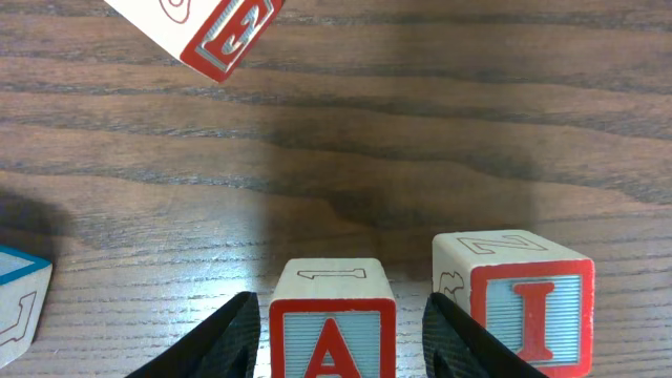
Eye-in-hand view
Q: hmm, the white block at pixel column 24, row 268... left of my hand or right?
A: left
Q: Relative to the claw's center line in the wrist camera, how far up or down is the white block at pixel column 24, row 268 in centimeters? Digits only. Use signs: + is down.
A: -0.9
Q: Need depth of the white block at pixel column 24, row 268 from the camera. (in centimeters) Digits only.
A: 9.8
